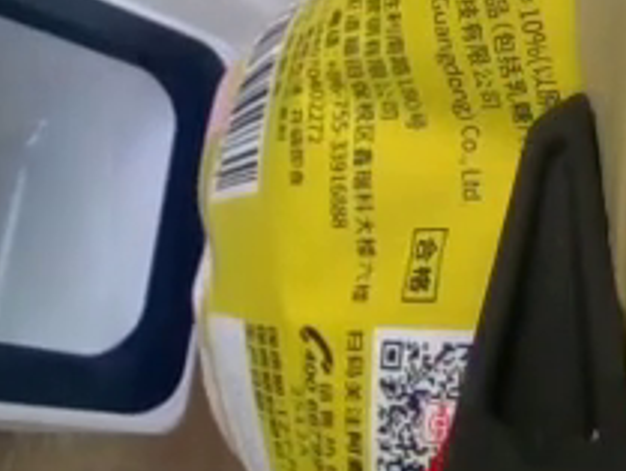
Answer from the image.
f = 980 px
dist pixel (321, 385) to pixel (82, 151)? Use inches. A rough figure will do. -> The real-world distance between pixel (321, 385) and pixel (82, 151) is approximately 5 inches.
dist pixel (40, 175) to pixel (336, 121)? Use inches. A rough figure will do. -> The real-world distance between pixel (40, 175) and pixel (336, 121) is approximately 4 inches.
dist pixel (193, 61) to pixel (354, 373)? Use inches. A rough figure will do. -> The real-world distance between pixel (193, 61) and pixel (354, 373) is approximately 5 inches.
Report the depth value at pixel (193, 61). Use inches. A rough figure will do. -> The distance between the lens and pixel (193, 61) is 10 inches.
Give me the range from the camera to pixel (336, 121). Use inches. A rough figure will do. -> The estimated depth of pixel (336, 121) from the camera is 6 inches.
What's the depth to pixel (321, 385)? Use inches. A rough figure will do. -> Pixel (321, 385) appears at a camera distance of 6 inches.
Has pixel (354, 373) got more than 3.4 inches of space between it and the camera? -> Yep.
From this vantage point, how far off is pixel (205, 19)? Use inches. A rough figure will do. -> From the lens, pixel (205, 19) is about 11 inches away.
